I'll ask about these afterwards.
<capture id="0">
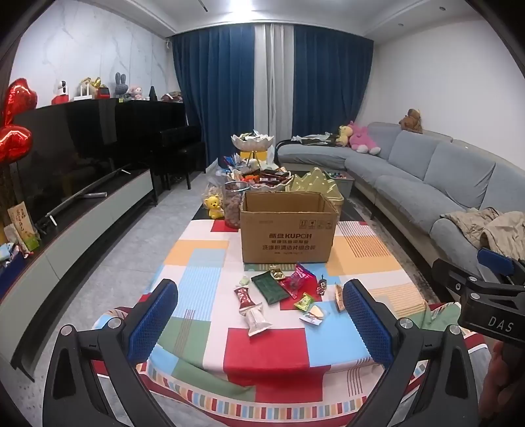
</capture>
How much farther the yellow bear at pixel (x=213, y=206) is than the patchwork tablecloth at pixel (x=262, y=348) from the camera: forty-two centimetres.
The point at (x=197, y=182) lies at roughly two hundred fifty-one centimetres from the camera.
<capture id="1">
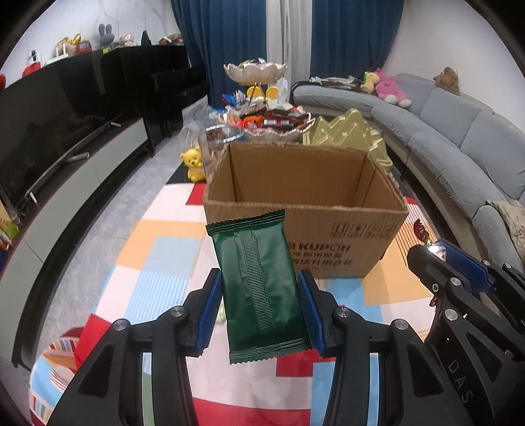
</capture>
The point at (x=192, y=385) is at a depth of nineteen centimetres.
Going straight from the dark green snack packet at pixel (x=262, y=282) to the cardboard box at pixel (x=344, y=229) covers thirteen centimetres.
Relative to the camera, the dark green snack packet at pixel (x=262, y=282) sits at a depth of eleven centimetres.
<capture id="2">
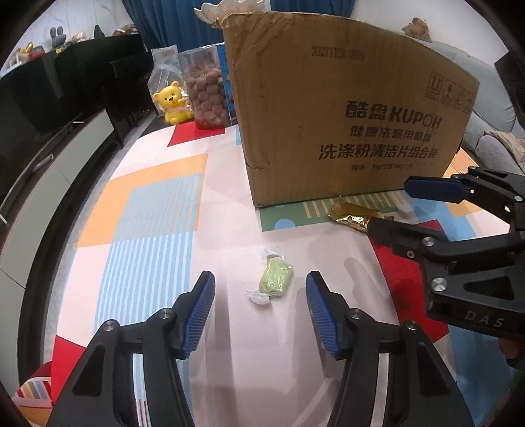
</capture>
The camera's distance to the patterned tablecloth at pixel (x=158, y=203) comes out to twenty centimetres.
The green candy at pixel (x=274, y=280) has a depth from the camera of thirteen centimetres.
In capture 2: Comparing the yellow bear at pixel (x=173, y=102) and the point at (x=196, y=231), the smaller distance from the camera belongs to the point at (x=196, y=231).
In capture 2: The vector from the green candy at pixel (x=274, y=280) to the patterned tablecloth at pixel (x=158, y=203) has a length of fifteen centimetres.
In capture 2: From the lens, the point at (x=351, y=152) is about thirteen centimetres away.
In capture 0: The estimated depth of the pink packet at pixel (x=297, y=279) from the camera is forty-four centimetres.
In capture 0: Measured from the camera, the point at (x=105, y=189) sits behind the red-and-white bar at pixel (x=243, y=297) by eighty-four centimetres.
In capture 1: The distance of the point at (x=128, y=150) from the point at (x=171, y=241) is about one hundred thirty-four centimetres.
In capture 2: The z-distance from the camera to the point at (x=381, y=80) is nine centimetres.
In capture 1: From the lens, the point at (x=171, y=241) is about thirty-six centimetres away.
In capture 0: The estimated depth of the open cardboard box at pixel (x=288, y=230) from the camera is forty-seven centimetres.
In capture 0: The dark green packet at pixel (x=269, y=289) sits forty-four centimetres from the camera.
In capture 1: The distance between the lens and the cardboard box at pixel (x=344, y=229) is twenty-one centimetres.
